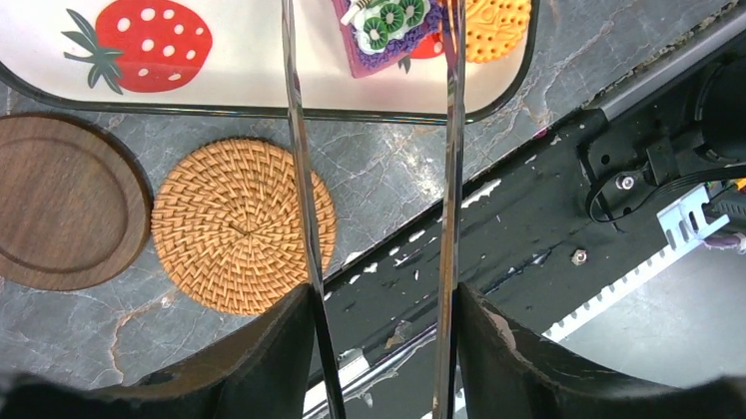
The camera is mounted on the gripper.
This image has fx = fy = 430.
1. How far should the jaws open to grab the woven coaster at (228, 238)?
about 0.076 m
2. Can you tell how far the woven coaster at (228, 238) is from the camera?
about 0.235 m
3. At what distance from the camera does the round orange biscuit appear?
about 0.221 m
